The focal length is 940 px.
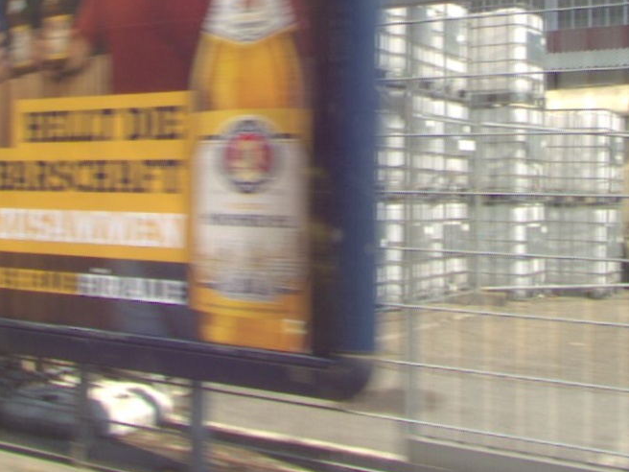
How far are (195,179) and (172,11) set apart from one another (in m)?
0.68

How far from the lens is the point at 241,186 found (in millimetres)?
3736

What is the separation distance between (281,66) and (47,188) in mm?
1362

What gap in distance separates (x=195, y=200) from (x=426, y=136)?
3.40 feet

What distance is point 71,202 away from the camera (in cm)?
422

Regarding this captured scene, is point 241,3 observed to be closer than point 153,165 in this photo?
Yes

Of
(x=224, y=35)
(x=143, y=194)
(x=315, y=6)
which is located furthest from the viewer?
(x=143, y=194)

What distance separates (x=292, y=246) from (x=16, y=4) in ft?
6.03

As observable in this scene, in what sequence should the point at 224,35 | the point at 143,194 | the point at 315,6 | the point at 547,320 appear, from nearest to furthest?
the point at 315,6, the point at 224,35, the point at 143,194, the point at 547,320

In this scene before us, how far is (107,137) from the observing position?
13.4ft

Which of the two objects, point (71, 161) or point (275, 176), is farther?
point (71, 161)

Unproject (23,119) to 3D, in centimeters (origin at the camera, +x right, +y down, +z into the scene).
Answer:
(-137, -53, 437)

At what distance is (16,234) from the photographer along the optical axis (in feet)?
14.4

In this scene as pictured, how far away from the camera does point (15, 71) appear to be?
14.3 feet

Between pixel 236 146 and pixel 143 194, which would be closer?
pixel 236 146

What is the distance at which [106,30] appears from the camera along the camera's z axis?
161 inches

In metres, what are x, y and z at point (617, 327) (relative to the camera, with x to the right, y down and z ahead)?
(2.87, 0.82, 9.07)

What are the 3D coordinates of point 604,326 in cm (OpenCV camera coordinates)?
(274, 81, 906)

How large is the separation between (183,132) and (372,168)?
892 millimetres

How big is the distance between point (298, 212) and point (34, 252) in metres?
1.41

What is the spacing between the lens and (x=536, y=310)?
10.4 m

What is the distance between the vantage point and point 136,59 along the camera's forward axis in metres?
3.97

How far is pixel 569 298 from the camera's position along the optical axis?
11.8m
